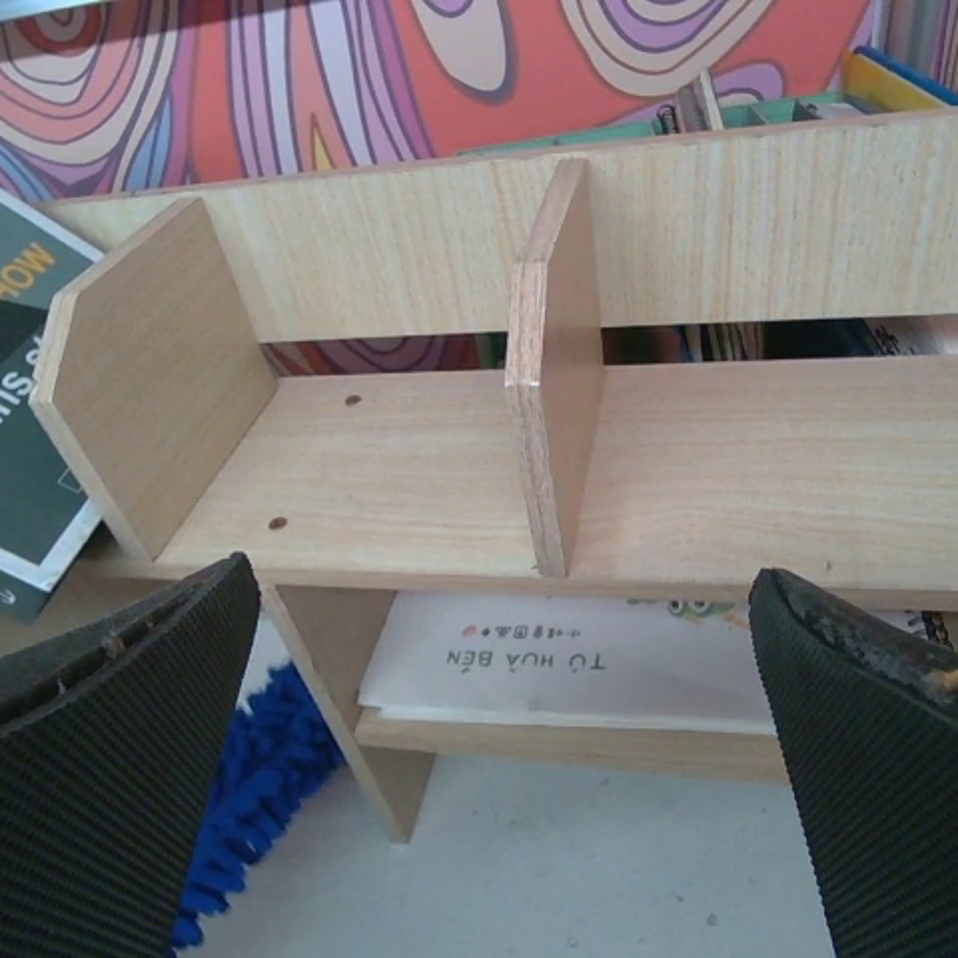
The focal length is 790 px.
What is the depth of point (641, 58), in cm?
62.0
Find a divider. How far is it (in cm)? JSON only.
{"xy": [555, 368], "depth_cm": 27.0}
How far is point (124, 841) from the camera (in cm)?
9.9
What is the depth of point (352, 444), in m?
0.389
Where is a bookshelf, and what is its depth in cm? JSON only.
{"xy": [955, 483], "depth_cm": 30.1}
